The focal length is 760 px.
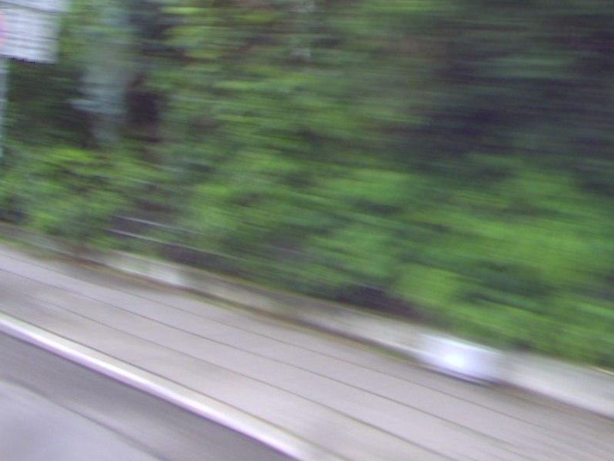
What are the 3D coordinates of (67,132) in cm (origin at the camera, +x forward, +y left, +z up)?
(1268, 353, 146)

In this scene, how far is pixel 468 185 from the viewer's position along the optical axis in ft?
21.6

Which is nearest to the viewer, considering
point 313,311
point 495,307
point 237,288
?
point 495,307

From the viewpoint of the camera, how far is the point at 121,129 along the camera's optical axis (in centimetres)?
1123

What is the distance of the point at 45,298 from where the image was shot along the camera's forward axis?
28.3 ft

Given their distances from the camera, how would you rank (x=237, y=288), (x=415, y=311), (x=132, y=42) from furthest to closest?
(x=132, y=42) > (x=237, y=288) > (x=415, y=311)

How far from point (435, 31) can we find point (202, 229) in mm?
4445

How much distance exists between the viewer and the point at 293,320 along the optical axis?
8195 millimetres

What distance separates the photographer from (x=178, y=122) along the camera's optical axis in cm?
973

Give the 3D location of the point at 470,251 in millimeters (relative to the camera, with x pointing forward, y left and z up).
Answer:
(6631, -1437, -180)

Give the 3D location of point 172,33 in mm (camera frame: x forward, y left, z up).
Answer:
(9943, 1598, 2337)

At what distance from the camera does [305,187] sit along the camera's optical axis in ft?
27.6

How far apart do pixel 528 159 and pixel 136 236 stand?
6443 mm

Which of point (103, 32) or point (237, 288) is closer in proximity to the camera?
point (237, 288)

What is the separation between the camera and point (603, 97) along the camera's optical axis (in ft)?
17.6

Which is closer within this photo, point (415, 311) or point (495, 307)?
point (495, 307)

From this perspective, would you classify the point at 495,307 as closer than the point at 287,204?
Yes

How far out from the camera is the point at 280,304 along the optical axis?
827cm

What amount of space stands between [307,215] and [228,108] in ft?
5.60

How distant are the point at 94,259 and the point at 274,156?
341 cm

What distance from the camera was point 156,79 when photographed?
985 cm

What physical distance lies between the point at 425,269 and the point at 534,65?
8.29 feet

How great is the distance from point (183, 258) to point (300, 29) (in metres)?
3.31
